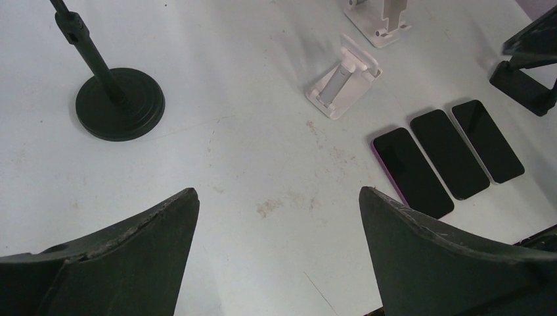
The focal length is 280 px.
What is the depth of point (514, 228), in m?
0.43
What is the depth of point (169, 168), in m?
0.38
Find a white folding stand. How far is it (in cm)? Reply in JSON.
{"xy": [337, 85], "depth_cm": 40.5}
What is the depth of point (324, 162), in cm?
41.5
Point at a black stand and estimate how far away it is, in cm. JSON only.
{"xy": [121, 98], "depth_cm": 37.7}
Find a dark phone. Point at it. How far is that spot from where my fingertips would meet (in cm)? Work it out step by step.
Where the fingertips would meet: pixel (275, 192), depth ≈ 14.9 cm
Dark phone: pixel (480, 130), depth ≈ 47.6 cm
Ahead = object depth - fingertip depth = 47.6 - 14.9 = 32.7 cm
Right of the fingertips ≈ 34.3 cm
Down from the fingertips ≈ -6.6 cm
Distance = √(ahead² + right² + down²) = √(32.7² + 34.3² + (-6.6)²) = 47.8 cm
